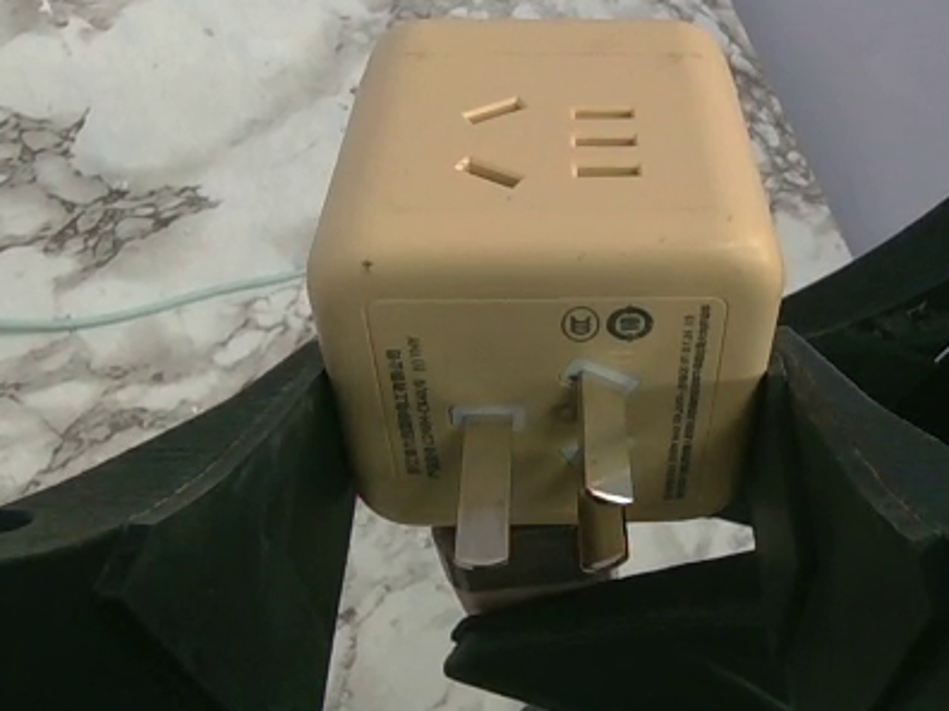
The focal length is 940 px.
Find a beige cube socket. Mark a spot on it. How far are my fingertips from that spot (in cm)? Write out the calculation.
Where the fingertips would meet: at (562, 348), depth ≈ 14.9 cm
Beige cube socket: at (545, 264), depth ≈ 10.6 cm
Ahead = object depth − fingertip depth = 10.6 − 14.9 = -4.3 cm
Right of the fingertips ≈ 0.0 cm
Down from the fingertips ≈ -1.5 cm
Distance = √(ahead² + right² + down²) = √((-4.3)² + 0.0² + (-1.5)²) = 4.6 cm
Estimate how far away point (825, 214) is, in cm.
81.0
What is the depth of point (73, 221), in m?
0.333
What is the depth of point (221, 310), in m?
0.363
